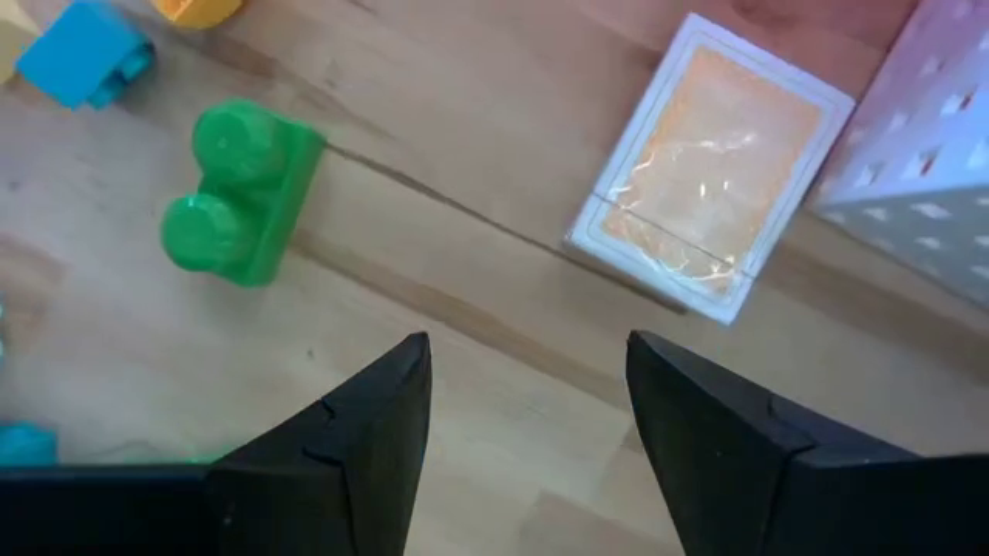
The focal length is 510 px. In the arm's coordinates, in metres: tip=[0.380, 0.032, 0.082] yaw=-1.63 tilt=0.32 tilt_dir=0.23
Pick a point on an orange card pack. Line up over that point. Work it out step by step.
Orange card pack: at (710, 167)
Spot straight below the gripper: (540, 312)
Offset right in the image ~ 0.058 m
Offset up in the image ~ 0.053 m
Image right, in the arm's axes = (cos(yaw), sin(yaw)) = (cos(-1.63), sin(-1.63)) = (-0.059, -0.998)
Image up, in the arm's axes = (-sin(yaw), cos(yaw)) = (0.998, -0.059)
Move = offset right * image right + offset up * image up = 0.058 * (-0.059, -0.998) + 0.053 * (0.998, -0.059) = (0.049, -0.061) m
New position = tip + move = (0.380, 0.032) + (0.049, -0.061) = (0.429, -0.029) m
Length of the move = sqrt(0.049**2 + (-0.061)**2) = 0.078 m
Lined up before the move (within 0.02 m)? 0.078 >= 0.02, so no
